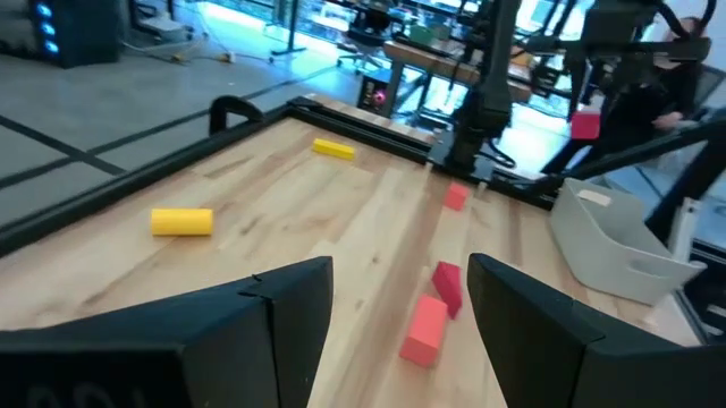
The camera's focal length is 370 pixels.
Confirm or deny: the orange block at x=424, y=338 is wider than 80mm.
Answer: no
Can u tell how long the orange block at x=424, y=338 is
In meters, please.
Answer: 0.067m
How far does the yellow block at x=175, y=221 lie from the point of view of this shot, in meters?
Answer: 0.398m
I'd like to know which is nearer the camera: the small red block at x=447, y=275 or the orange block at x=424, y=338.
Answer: the orange block
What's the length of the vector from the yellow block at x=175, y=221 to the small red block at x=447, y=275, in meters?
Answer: 0.311m
